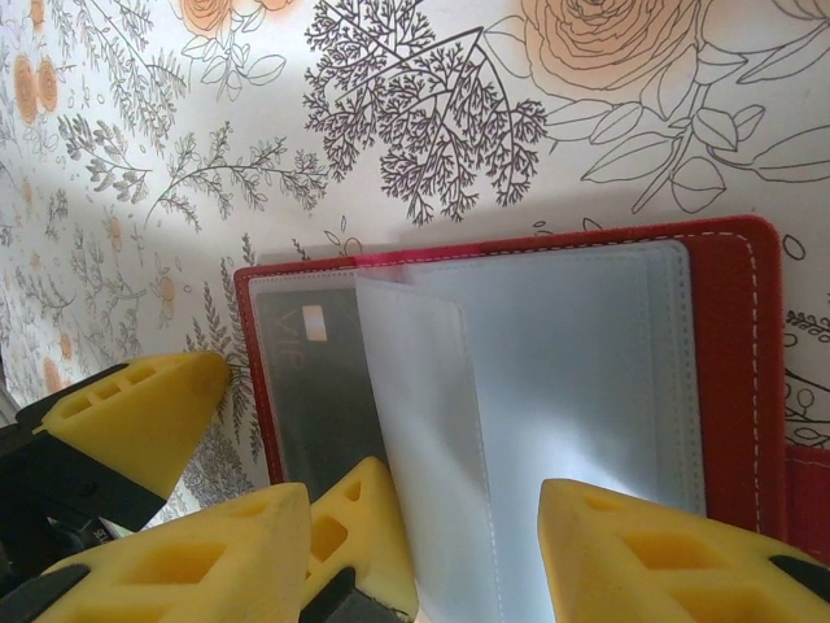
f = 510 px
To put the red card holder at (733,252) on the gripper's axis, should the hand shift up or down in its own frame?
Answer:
up
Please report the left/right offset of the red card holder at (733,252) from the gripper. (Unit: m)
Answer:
right 0.05
